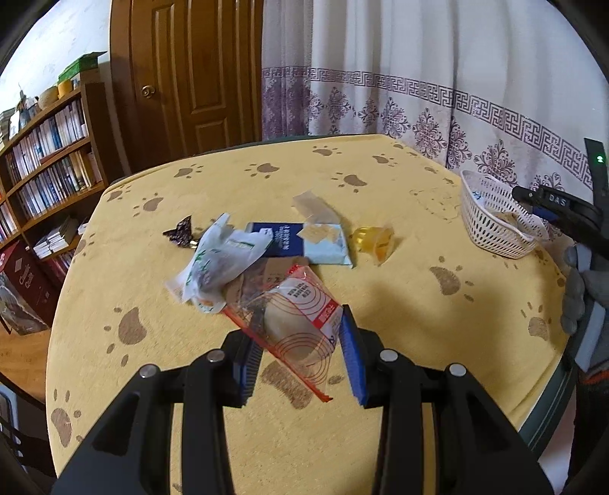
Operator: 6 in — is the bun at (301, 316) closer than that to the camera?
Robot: yes
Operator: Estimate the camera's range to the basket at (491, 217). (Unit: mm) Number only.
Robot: 225
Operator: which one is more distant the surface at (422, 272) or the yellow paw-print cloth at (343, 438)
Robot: surface at (422, 272)
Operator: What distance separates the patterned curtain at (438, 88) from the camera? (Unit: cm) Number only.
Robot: 36.8
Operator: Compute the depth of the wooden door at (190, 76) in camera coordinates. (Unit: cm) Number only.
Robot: 83.6
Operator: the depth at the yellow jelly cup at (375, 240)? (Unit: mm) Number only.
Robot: 244
